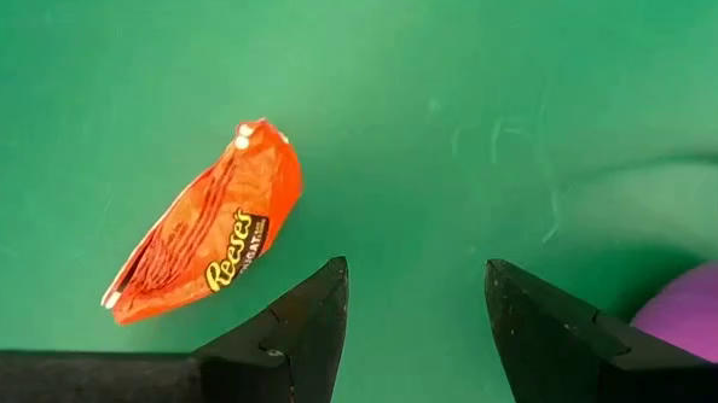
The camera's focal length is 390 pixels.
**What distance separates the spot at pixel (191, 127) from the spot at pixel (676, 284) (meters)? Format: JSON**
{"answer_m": 0.218}

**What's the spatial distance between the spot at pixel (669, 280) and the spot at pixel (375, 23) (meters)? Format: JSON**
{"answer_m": 0.195}

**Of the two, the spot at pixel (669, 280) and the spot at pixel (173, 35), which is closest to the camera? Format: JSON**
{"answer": "spot at pixel (173, 35)"}

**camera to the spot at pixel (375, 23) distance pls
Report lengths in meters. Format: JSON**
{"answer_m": 0.164}

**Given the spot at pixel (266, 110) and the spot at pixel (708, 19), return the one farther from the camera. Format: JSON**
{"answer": "spot at pixel (708, 19)"}

